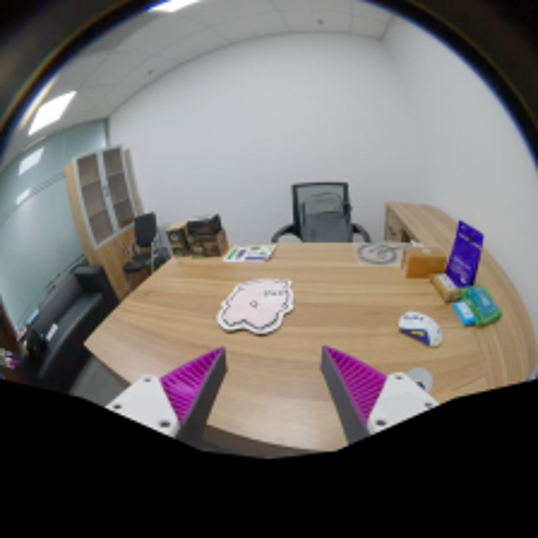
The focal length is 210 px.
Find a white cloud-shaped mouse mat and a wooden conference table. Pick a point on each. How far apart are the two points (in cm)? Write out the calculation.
White cloud-shaped mouse mat: pixel (255, 303), depth: about 55.9 cm
Wooden conference table: pixel (289, 361), depth: about 38.5 cm
Gap across the image: about 11.7 cm
Depth gap = 55.9 - 38.5 = 17.4 cm
Total distance = sqrt(gap across the image^2 + depth gap^2) = sqrt(11.7^2 + 17.4^2) = 21.0 cm
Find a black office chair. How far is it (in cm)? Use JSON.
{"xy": [320, 212], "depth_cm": 133.8}
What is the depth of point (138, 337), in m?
0.489
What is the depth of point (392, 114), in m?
1.162
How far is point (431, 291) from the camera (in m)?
0.465
